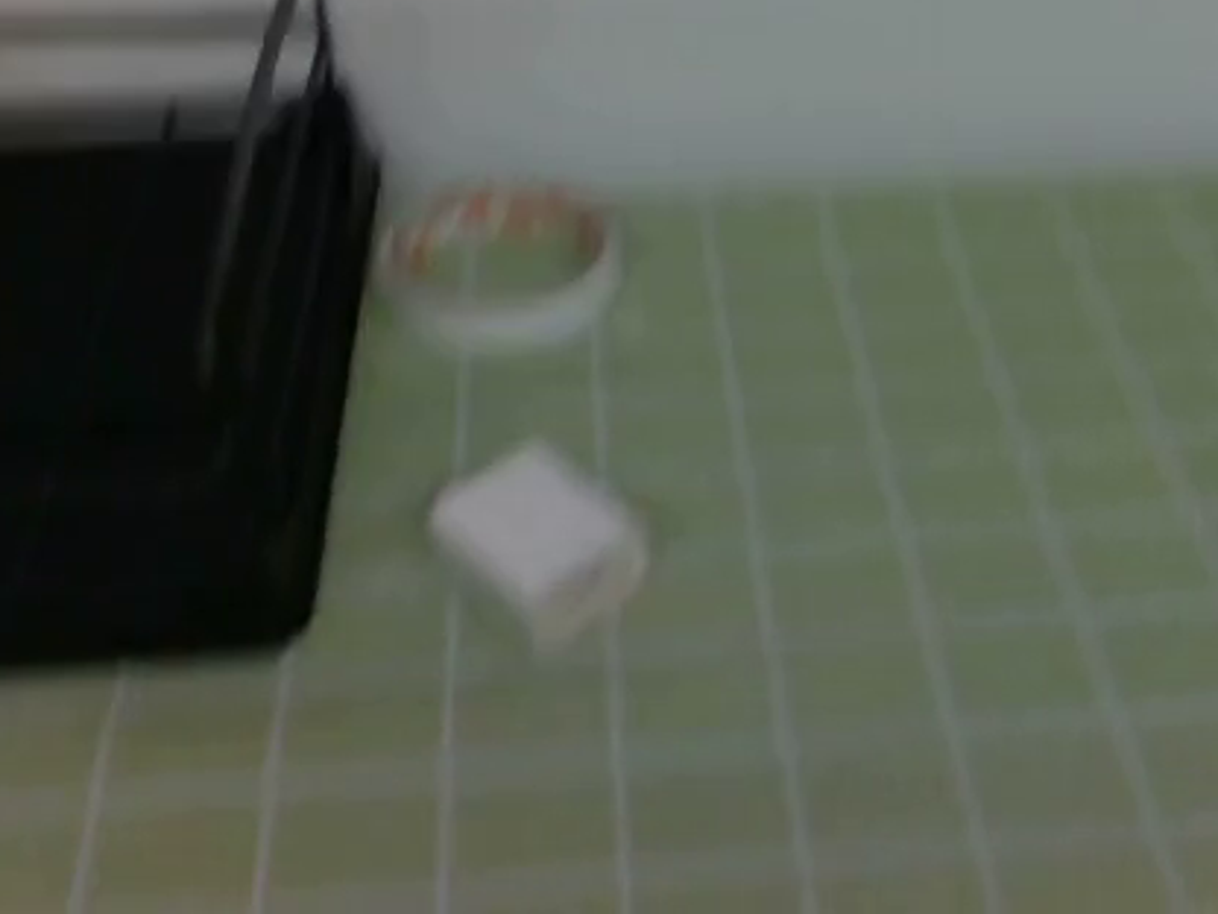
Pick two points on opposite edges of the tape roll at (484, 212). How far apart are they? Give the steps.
Real span: about 9.8 cm
Opposite edges: (376, 269), (622, 269)
Apparent span = 622 - 376 = 246 px
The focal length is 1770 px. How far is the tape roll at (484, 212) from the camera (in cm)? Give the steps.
Depth = focal length * real span / apparent span = 1770 * 9.8 / 246 = 70.5 cm
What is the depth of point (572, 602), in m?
0.557
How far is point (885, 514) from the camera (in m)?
0.608
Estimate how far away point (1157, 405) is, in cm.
65.8
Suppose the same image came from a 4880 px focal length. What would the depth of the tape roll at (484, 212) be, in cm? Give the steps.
Depth = focal length * real span / apparent span = 4880 * 9.8 / 246 = 194.4 cm
